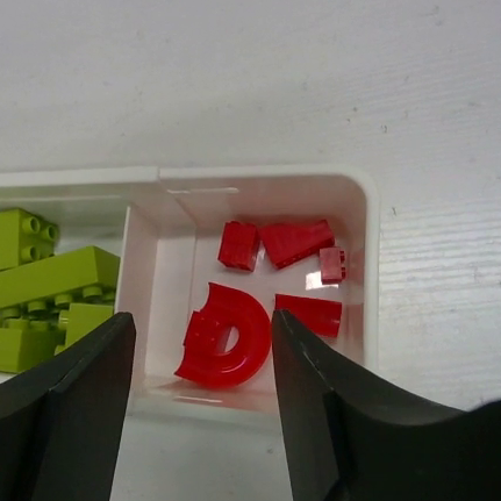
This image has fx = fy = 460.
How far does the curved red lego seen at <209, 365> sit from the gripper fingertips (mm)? about 72 mm
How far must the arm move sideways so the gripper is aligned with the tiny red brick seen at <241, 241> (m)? 0.017 m right
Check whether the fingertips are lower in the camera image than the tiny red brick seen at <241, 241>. yes
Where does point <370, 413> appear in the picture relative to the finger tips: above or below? below
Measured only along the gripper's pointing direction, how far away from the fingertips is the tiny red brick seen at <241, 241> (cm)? about 7.1 cm
